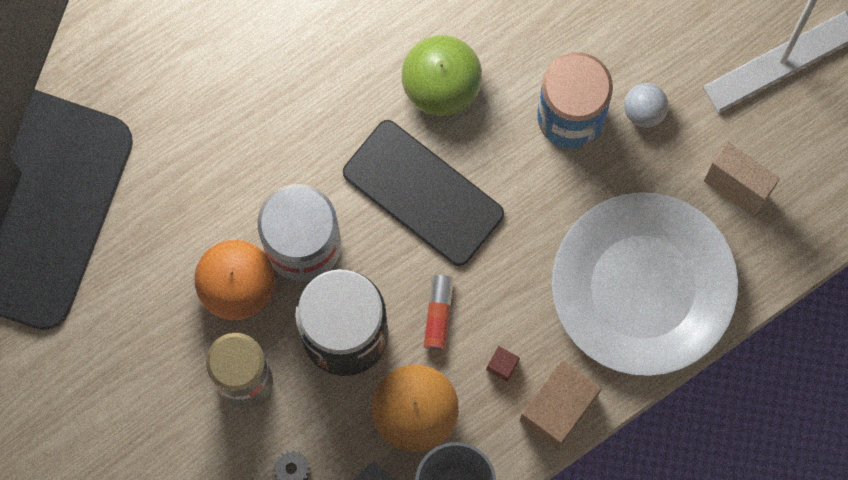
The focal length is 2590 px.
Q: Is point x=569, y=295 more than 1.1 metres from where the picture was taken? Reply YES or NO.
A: YES
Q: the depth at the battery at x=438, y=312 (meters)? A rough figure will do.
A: About 2.5 metres
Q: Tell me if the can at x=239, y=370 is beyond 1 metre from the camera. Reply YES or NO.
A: YES
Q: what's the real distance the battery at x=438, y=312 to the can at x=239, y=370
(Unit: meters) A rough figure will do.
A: About 0.2 metres
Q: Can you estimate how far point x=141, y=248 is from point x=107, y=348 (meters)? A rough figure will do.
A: About 0.1 metres
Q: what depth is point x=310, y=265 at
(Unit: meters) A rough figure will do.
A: About 2.4 metres
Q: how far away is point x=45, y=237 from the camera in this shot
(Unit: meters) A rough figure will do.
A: About 2.5 metres
